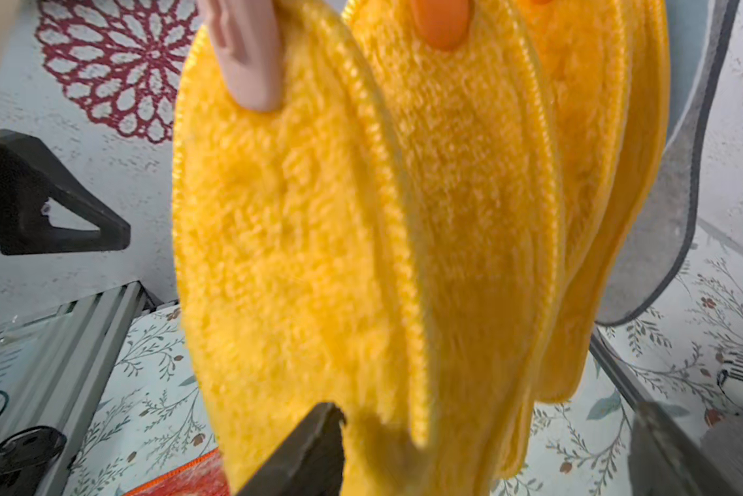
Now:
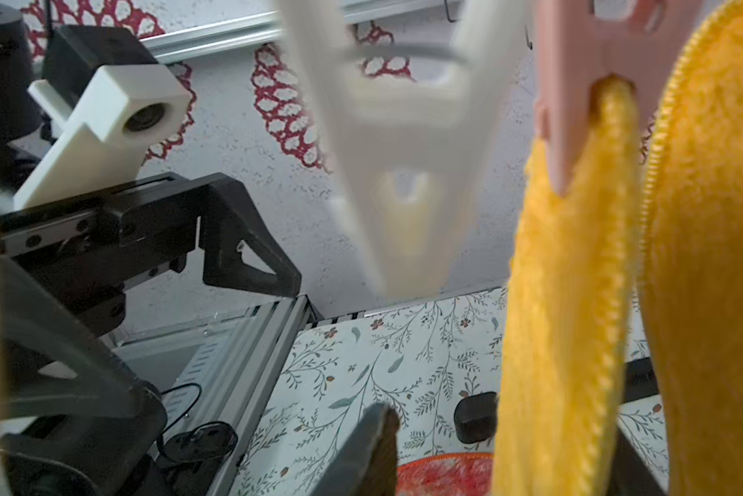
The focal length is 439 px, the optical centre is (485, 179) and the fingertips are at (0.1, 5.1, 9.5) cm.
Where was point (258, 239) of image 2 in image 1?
[70, 194]
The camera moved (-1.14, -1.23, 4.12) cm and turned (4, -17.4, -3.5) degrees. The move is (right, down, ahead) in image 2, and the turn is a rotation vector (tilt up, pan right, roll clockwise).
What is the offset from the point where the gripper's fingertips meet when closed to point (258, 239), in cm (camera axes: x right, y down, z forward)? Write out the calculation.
Same point in image 1: (70, 194)
Lens distortion: small, but non-square pixels can throw off triangulation
Depth by eye ≈ 25.9 cm
Right of the camera ≈ -13.5 cm
Down from the camera ≈ 3.3 cm
Offset = (right, down, depth) - fingertips = (-13.5, 3.3, 25.9) - (0.1, 5.1, 9.5) = (-13.6, -1.8, 16.4) cm
Is that point where the fingertips would close? no
